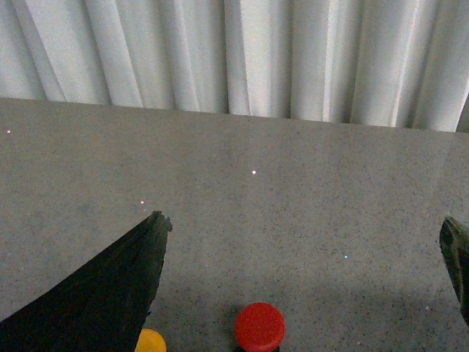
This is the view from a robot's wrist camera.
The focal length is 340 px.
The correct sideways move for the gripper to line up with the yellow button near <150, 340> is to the left.
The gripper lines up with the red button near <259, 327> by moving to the left.
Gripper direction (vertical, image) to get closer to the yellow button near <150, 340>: down.
